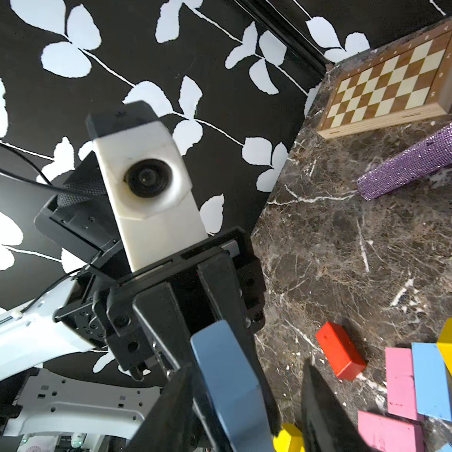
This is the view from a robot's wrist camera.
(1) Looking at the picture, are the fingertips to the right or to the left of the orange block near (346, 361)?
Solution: left
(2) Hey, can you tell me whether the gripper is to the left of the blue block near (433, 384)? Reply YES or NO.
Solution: YES
